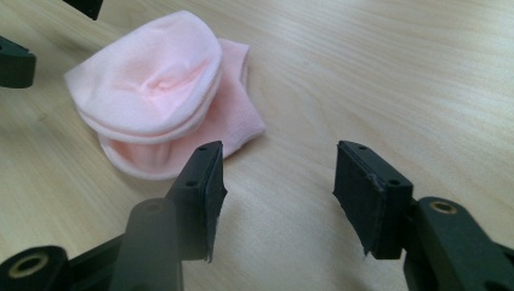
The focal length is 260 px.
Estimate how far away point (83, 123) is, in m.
0.151
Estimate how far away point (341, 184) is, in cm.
9.6
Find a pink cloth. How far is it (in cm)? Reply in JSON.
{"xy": [158, 89], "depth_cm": 14.4}
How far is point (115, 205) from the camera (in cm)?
12.1
